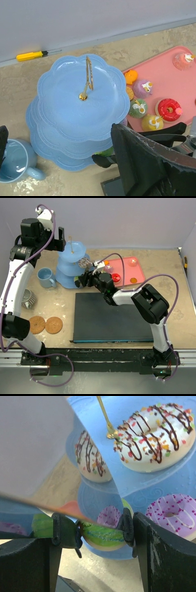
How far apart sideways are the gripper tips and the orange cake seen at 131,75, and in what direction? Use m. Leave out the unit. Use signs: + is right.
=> 0.185
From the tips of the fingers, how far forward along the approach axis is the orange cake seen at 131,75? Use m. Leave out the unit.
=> 0.329
